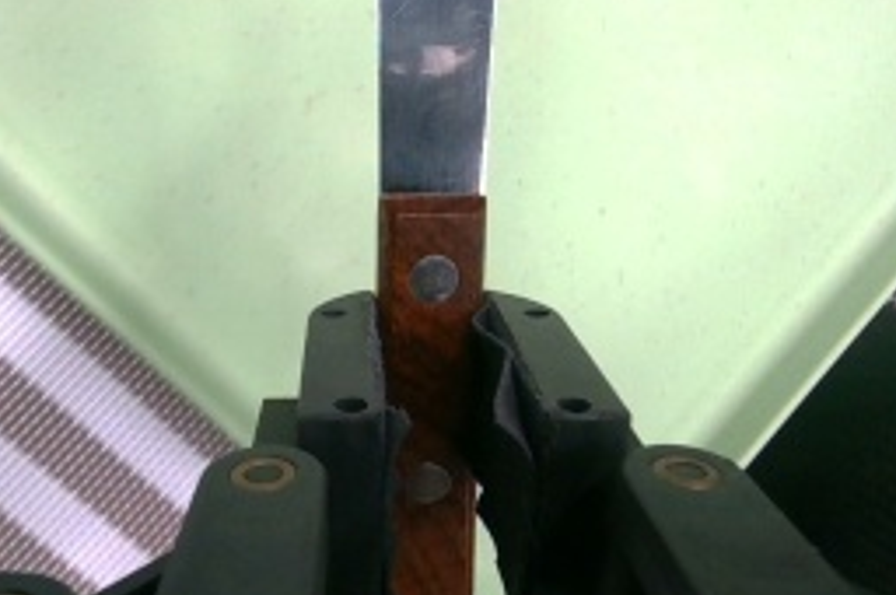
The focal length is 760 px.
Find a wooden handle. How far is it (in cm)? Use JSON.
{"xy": [428, 222], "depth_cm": 8.9}
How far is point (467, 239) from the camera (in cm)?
9.2
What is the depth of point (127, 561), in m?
0.16
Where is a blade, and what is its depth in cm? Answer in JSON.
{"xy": [453, 82], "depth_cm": 9.1}
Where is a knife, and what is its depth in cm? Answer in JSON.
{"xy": [428, 509], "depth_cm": 9.9}
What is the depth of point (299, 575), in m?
0.06
